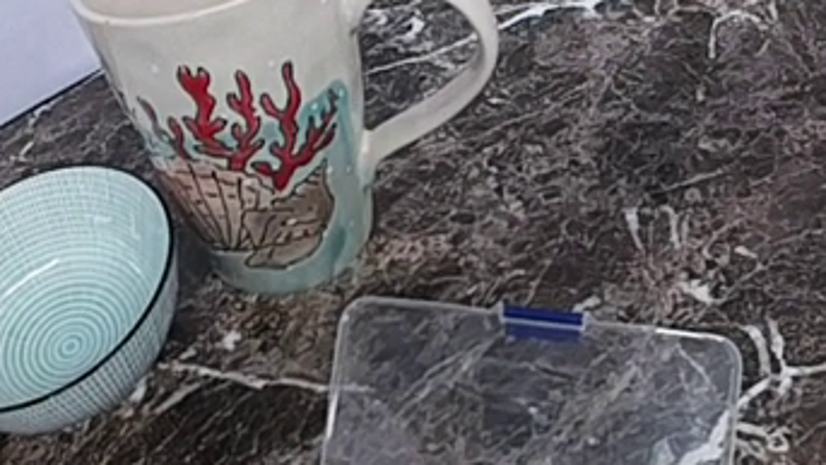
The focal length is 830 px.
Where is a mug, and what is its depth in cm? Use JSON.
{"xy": [186, 49], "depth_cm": 21.9}
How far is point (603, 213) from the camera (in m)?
0.342
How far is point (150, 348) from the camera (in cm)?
26.2
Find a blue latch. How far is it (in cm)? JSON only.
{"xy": [523, 321], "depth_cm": 26.0}
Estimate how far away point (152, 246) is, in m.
0.291
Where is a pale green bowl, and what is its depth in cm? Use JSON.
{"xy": [34, 319], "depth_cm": 29.7}
